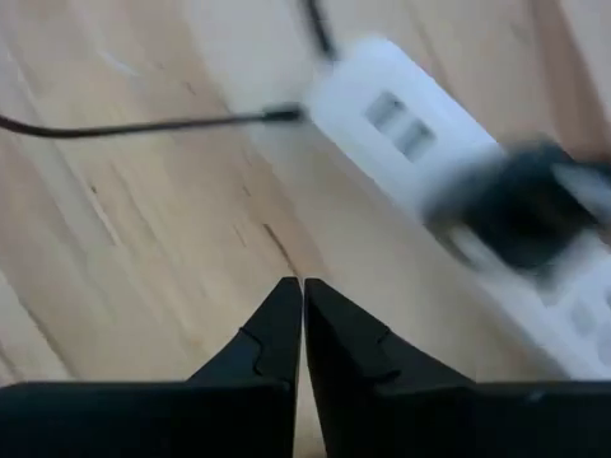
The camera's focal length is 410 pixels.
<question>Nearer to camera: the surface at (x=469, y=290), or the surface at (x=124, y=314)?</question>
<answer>the surface at (x=469, y=290)</answer>
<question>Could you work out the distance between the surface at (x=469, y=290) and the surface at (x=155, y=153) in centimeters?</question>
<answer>16.9cm</answer>
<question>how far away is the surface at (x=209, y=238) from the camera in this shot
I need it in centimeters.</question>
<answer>21.6cm</answer>
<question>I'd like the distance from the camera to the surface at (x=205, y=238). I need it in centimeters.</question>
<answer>21.7cm</answer>
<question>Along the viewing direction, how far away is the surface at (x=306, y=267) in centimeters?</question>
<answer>21.2cm</answer>
